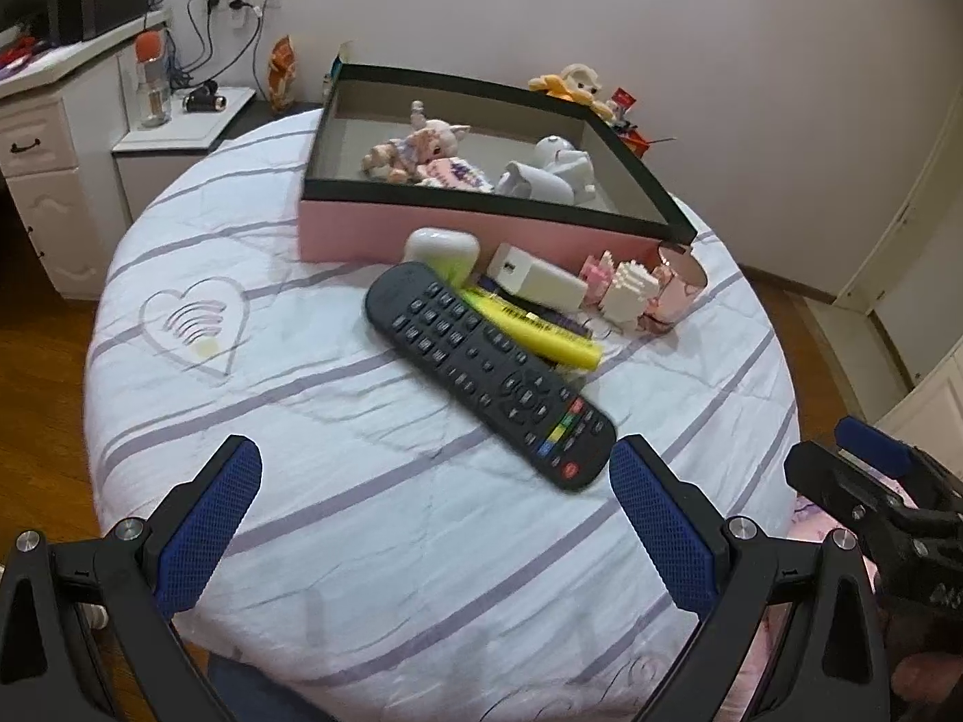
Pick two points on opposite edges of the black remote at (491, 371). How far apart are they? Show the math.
Real size ≈ 4.0 cm
Opposite edges: (463, 404), (515, 344)
Size in the image = √((515 - 463)² + (404 - 344)²) = 79 px
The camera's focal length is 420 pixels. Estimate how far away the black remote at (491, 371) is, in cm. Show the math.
Depth = focal length × real size / size in the image = 420 × 4.0 / 79 = 21.3 cm
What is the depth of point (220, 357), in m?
0.196
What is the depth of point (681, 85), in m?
1.086
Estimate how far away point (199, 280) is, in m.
0.223
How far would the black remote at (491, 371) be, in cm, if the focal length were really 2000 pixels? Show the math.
Depth = focal length × real size / size in the image = 2000 × 4.0 / 79 = 101.3 cm
